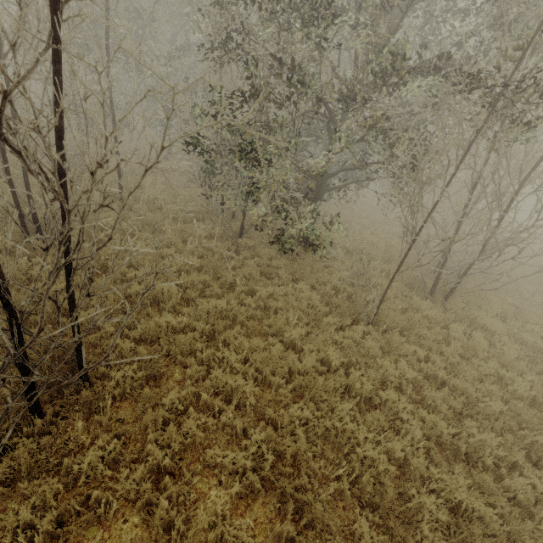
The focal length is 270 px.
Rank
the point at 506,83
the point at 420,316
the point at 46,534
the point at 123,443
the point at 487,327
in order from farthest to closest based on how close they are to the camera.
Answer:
the point at 487,327, the point at 420,316, the point at 506,83, the point at 123,443, the point at 46,534

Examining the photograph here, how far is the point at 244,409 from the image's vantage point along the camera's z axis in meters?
4.97

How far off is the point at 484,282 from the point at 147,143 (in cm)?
2552

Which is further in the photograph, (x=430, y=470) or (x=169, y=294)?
(x=169, y=294)

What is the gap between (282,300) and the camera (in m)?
7.80

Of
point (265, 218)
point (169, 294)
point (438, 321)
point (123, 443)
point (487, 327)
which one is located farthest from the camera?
point (265, 218)

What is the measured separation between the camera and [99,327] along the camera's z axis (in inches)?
229

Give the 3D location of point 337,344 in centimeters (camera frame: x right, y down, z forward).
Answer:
(174, 192, 718)

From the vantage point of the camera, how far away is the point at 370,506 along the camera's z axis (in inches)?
166

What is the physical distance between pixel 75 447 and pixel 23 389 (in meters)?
1.33

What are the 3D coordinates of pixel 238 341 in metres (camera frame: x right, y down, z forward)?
(-0.73, 1.57, 6.09)

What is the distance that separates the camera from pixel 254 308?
25.4 feet

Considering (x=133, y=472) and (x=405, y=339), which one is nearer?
(x=133, y=472)

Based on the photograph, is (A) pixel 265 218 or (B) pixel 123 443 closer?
(B) pixel 123 443

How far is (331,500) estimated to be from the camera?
4.17 meters

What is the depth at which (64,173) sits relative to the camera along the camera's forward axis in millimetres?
3111

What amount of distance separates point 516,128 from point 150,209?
11.7 m

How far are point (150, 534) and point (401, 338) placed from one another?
6760 millimetres

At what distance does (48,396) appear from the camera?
4121mm

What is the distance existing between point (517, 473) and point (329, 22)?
30.7 feet

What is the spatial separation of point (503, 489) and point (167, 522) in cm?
518

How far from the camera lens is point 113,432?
429cm

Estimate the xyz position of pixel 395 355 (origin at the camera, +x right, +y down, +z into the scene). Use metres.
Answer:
(3.23, 2.17, 7.05)
